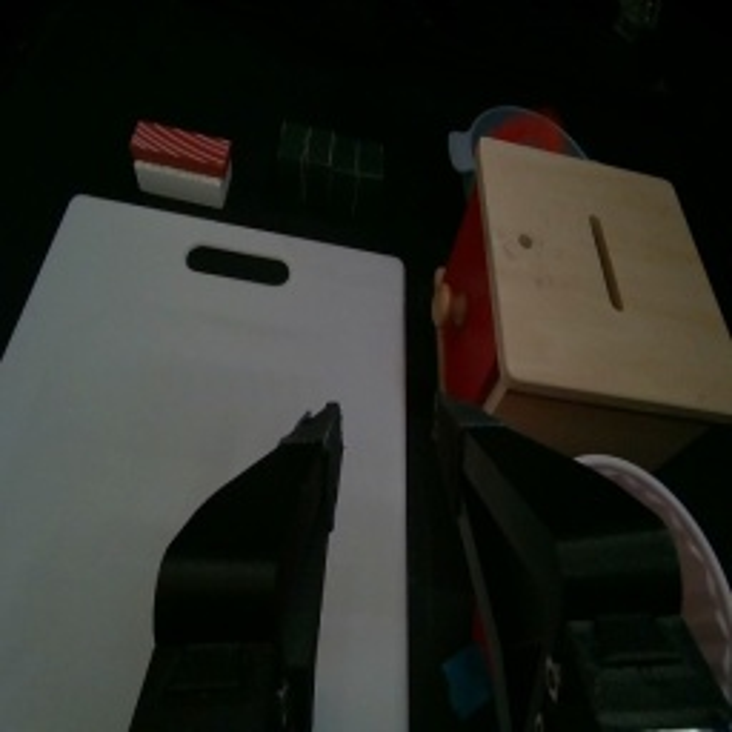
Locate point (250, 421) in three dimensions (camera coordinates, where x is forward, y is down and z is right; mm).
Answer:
(295, 27, -74)

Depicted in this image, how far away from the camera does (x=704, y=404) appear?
0.23 meters

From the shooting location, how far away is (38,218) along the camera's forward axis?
341 mm

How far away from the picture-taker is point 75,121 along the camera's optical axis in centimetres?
39.3

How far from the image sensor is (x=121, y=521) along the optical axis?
0.839 feet

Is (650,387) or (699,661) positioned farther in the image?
(650,387)

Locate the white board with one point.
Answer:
(201, 373)

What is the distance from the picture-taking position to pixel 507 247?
0.835 feet

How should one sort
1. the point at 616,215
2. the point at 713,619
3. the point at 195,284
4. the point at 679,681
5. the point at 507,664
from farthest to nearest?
the point at 195,284 → the point at 616,215 → the point at 713,619 → the point at 507,664 → the point at 679,681

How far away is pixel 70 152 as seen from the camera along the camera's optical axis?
0.38 metres

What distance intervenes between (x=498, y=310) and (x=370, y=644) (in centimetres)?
15.5

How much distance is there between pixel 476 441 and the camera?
0.348 ft

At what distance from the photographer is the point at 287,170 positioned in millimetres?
375

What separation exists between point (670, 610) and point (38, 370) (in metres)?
0.34

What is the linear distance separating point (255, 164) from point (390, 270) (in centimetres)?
14.6

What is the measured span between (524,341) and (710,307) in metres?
0.13

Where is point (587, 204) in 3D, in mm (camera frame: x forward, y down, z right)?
(282, -77, 142)

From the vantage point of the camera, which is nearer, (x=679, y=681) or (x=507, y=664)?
(x=679, y=681)
